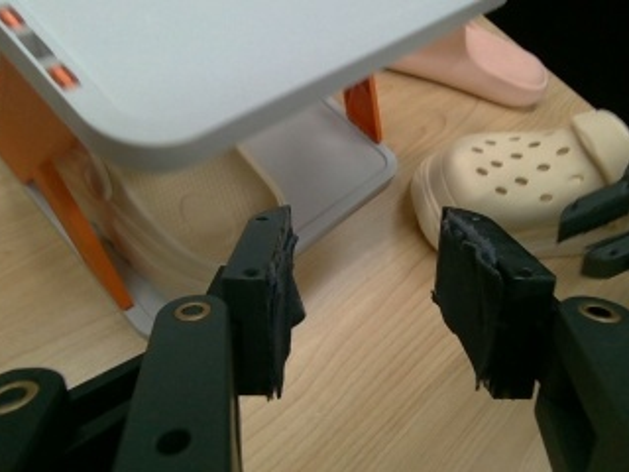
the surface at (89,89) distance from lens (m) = 0.116
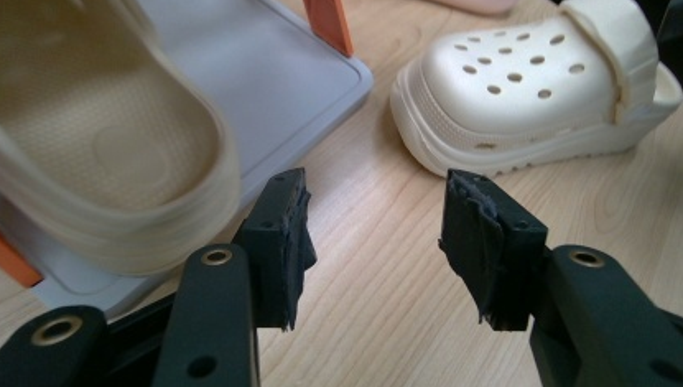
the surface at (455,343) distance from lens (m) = 0.199
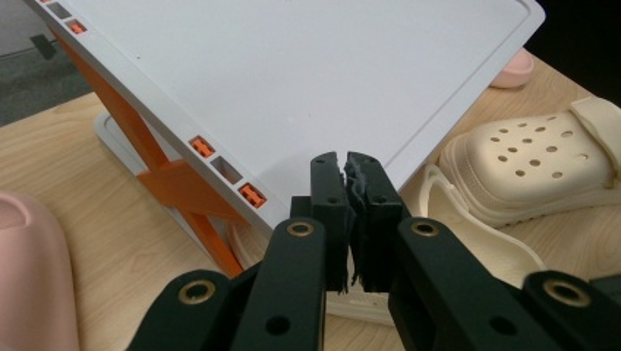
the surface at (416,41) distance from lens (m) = 0.172
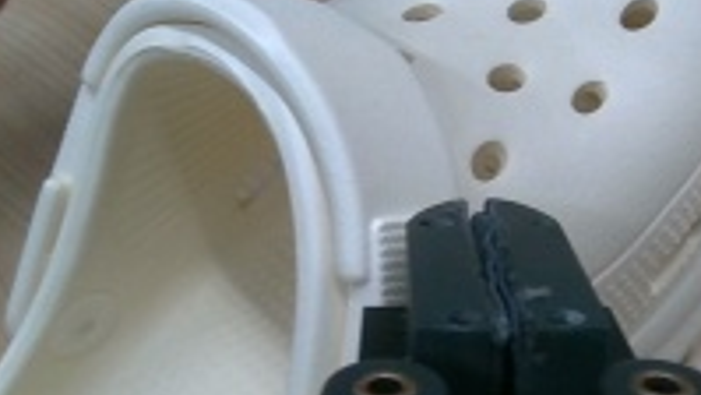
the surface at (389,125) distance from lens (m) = 0.108
